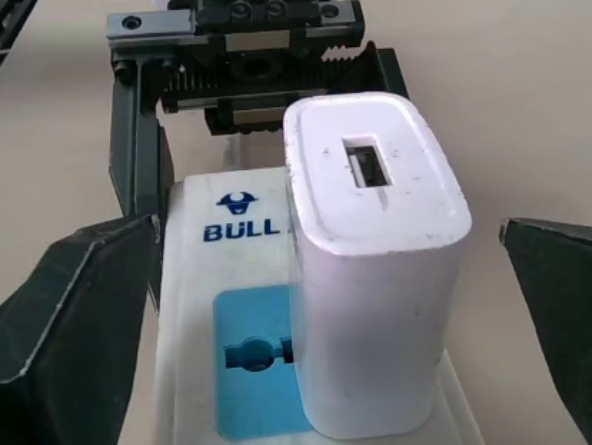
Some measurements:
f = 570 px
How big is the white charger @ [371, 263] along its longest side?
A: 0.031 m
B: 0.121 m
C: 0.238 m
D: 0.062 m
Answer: D
